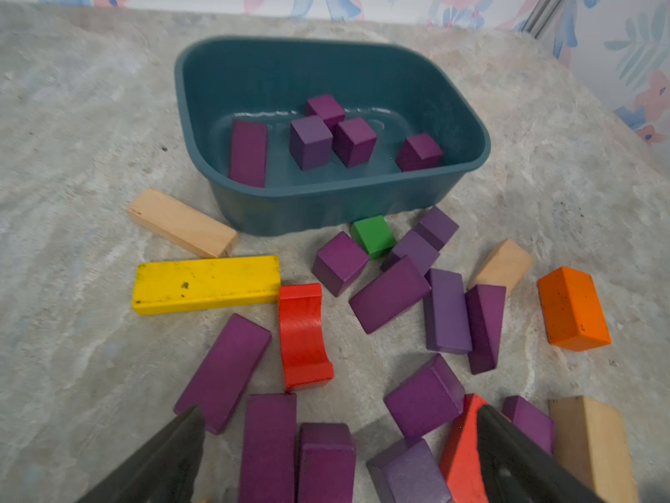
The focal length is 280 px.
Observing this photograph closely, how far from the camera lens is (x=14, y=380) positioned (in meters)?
0.158

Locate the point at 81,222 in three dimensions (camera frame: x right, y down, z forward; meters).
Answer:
(-0.182, -0.019, 0.207)

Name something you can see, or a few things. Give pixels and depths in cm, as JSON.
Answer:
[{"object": "yellow bar", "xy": [207, 284], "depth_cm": 18.7}, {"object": "storage bin", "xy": [336, 204], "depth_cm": 20.5}, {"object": "red arch", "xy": [303, 335], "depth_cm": 18.7}, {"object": "red block", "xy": [460, 452], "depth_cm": 16.8}]

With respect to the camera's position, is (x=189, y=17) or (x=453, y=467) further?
(x=189, y=17)

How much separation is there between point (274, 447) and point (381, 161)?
24.8 centimetres

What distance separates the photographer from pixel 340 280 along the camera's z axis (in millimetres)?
195

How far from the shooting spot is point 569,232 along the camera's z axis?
30.5 centimetres

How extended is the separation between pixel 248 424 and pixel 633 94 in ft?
2.483

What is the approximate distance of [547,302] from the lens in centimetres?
24.3

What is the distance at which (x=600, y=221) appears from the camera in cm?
32.4

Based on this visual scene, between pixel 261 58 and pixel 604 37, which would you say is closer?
pixel 261 58

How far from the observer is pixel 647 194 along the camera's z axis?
371mm

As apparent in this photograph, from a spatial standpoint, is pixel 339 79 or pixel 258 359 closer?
pixel 258 359

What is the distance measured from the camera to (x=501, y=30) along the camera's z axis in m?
0.543

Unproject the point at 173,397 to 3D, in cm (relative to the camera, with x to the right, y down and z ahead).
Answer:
(-9.5, 8.0, 16.8)

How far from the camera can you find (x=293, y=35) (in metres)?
0.384

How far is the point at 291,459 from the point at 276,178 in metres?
0.199

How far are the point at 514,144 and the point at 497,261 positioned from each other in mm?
206
